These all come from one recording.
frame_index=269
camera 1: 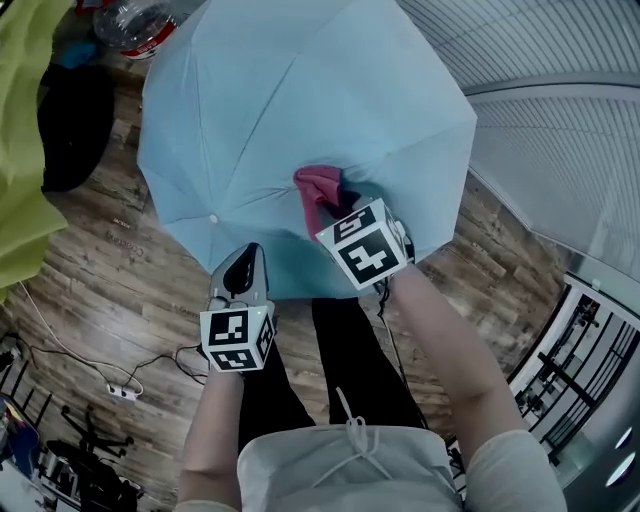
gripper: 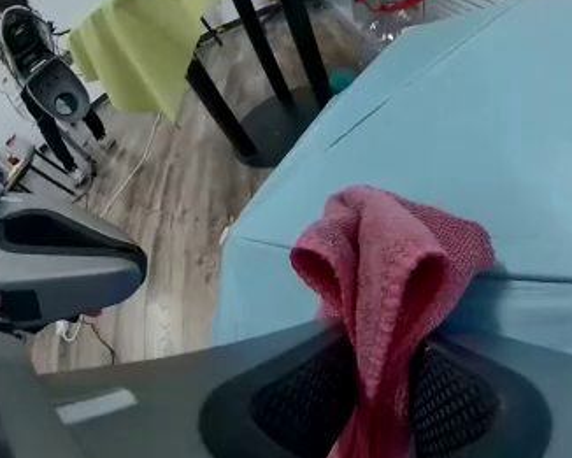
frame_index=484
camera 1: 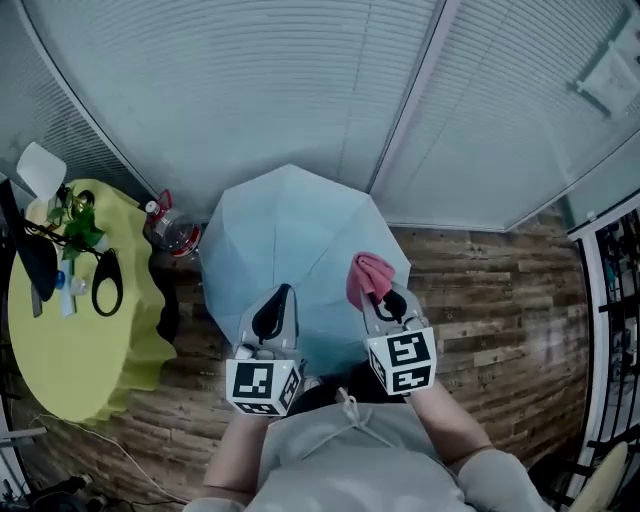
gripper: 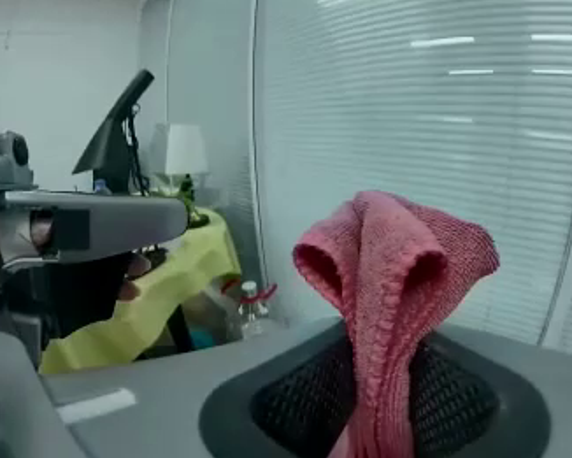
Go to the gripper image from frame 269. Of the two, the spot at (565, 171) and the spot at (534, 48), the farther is the spot at (534, 48).
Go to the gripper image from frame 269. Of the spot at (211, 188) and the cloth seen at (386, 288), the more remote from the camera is the spot at (211, 188).
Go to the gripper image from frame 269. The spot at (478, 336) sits 7.2 centimeters from the camera.
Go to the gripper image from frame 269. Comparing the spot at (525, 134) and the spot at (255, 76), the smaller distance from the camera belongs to the spot at (525, 134).
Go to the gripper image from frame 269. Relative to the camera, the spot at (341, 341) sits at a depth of 9.1 centimeters.
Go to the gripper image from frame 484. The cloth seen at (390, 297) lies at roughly 7.2 centimeters from the camera.
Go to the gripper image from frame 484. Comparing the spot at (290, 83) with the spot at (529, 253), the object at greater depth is the spot at (290, 83).
